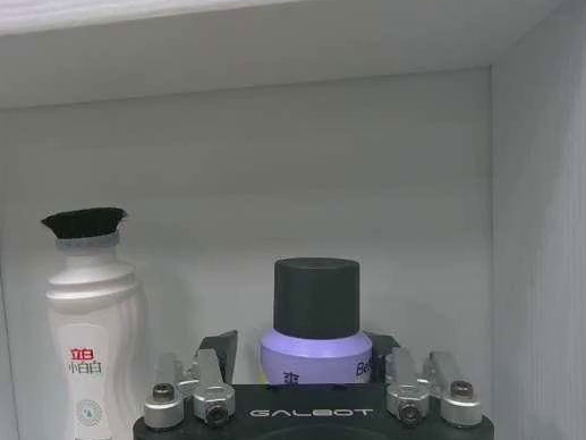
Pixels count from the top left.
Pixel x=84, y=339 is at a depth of 7.4 inches.
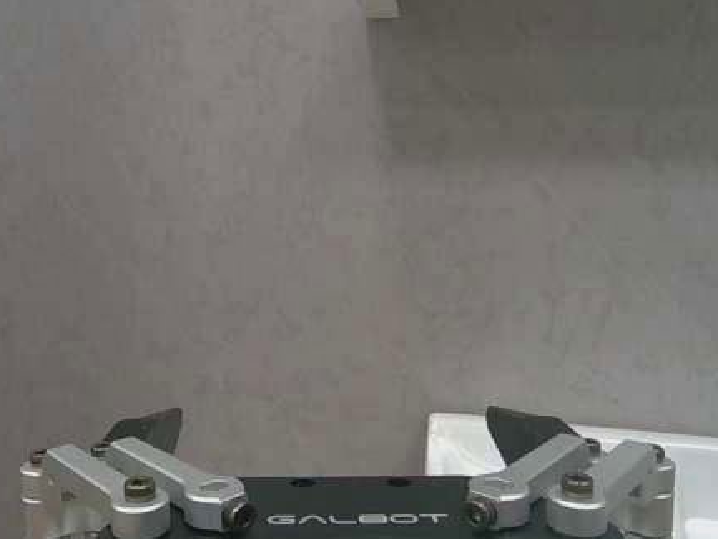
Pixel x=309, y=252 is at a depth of 24.5 inches.
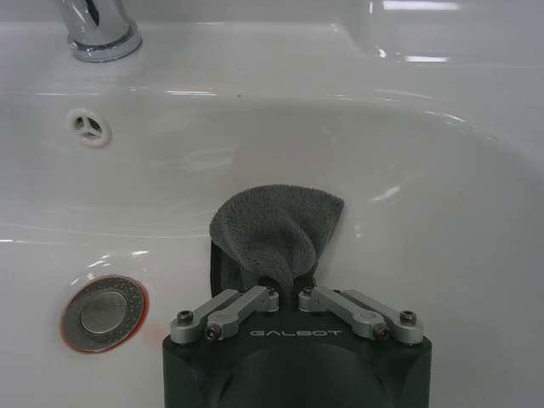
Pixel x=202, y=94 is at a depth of 8.7 inches.
